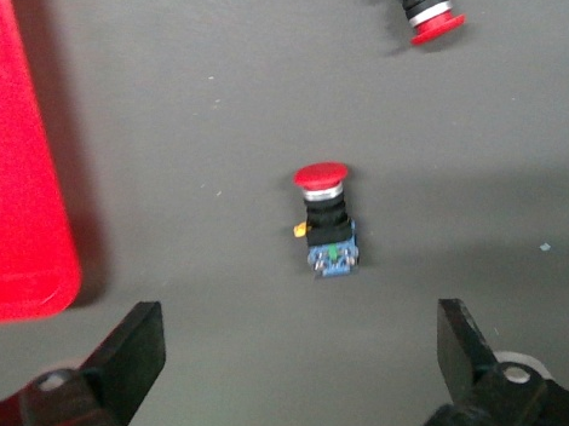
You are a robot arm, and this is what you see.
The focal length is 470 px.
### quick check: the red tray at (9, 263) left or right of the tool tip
left

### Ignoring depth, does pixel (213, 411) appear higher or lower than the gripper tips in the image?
lower

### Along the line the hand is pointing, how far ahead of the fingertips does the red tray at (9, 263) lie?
200 millimetres

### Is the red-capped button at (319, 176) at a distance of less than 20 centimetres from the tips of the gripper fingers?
yes

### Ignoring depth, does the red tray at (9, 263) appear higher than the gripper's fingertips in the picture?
yes

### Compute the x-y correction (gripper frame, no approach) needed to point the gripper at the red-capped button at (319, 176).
1 millimetre to the right, 33 millimetres up

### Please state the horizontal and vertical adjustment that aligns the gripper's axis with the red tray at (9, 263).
245 millimetres left / 42 millimetres down

